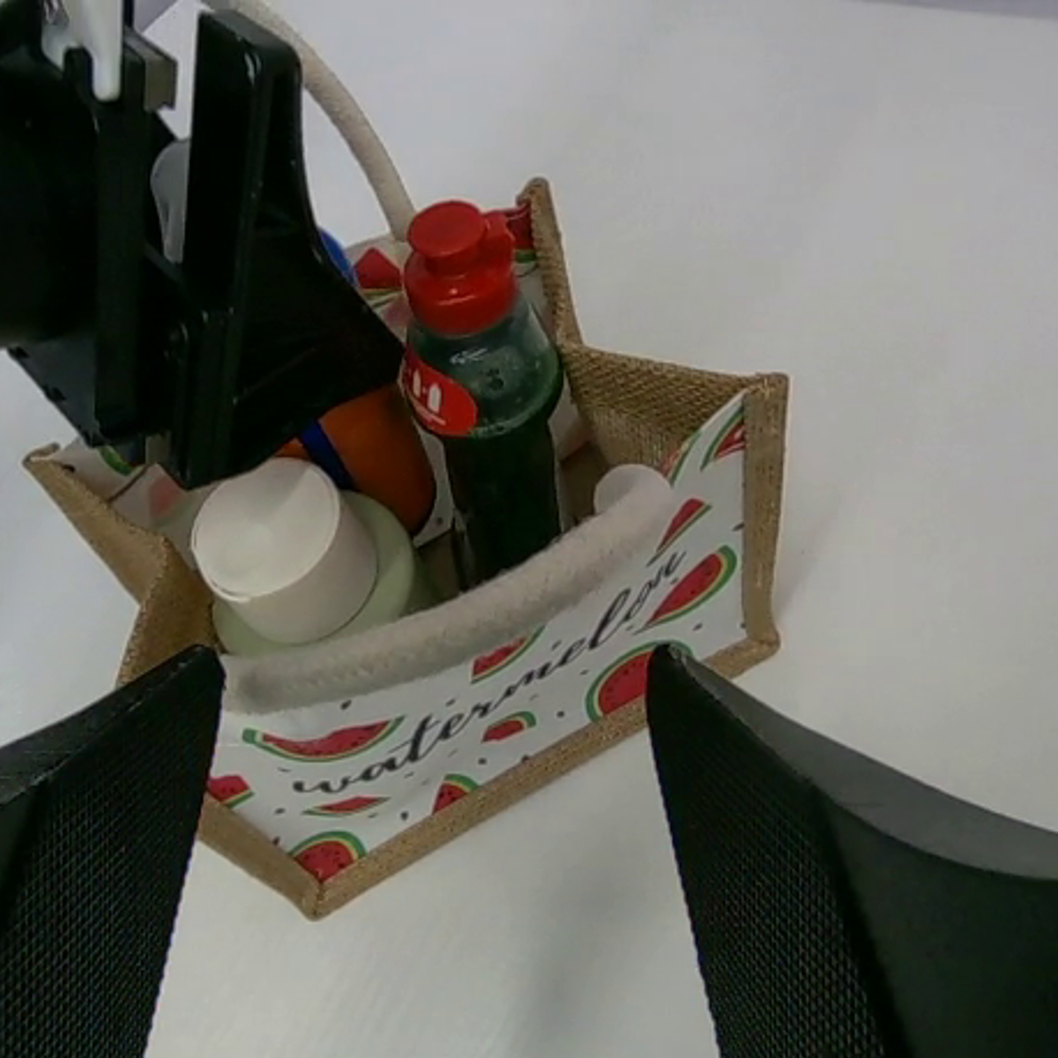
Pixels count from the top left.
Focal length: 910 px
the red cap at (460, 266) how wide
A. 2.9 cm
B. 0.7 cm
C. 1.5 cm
A. 2.9 cm
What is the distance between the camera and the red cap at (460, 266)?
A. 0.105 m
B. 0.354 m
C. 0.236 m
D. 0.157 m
C. 0.236 m
